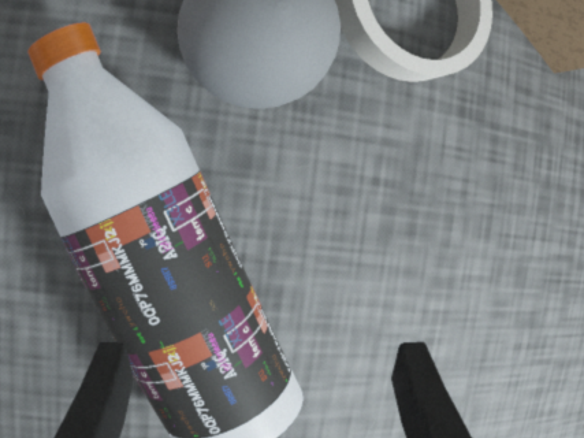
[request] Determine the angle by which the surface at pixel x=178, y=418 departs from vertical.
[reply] About 47 degrees
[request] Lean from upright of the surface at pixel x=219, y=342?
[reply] About 76 degrees
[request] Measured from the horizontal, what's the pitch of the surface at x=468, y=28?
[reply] About 90 degrees
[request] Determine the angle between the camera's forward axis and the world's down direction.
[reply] About 19 degrees
